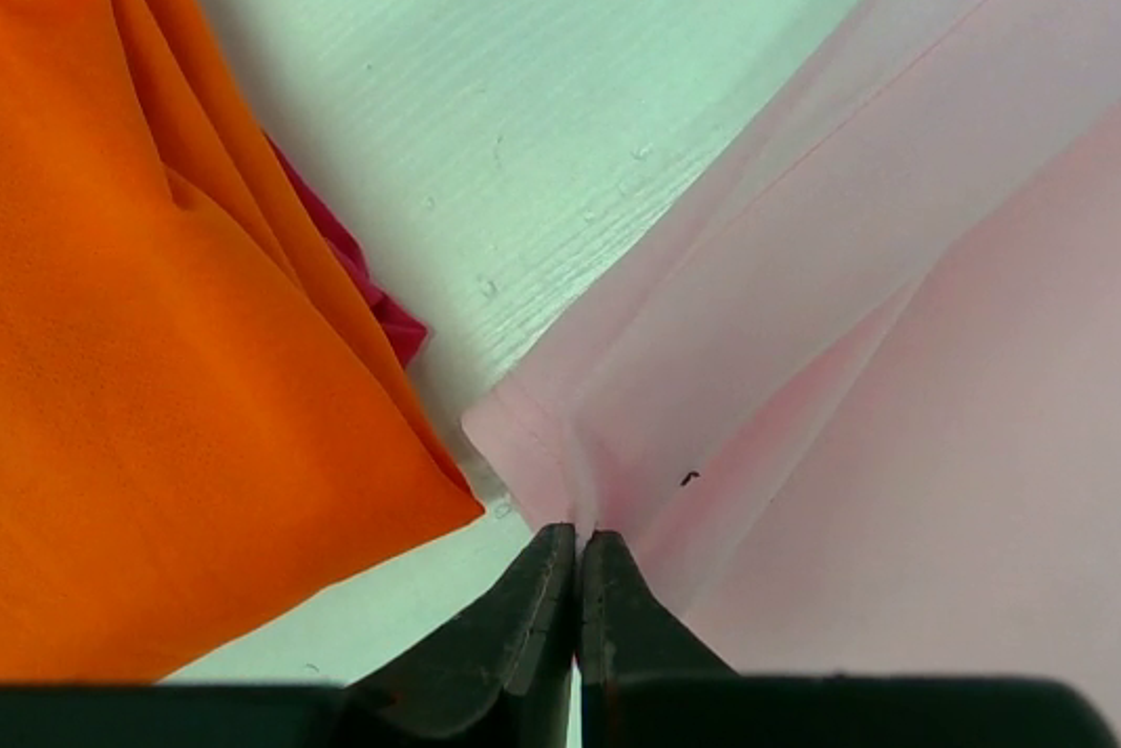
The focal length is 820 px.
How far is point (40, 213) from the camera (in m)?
0.171
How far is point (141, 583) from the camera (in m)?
0.187
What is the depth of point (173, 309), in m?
0.174
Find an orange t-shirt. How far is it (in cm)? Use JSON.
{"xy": [194, 440], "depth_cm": 18.0}
